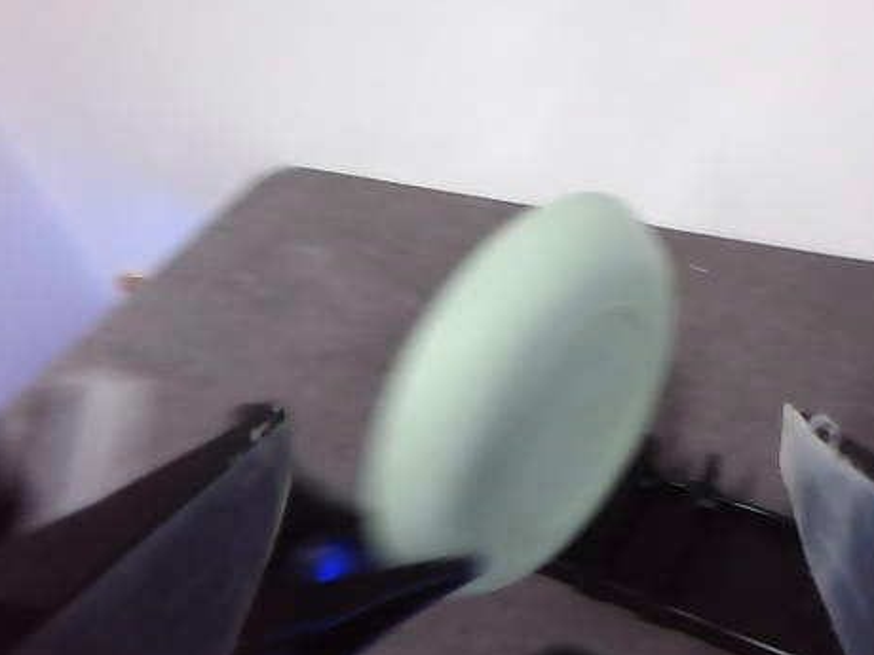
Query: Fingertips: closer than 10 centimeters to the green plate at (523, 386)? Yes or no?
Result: No.
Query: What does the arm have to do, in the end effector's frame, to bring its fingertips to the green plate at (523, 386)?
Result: Left: 1.2 centimeters, down: 10.6 centimeters, forward: 20.3 centimeters.
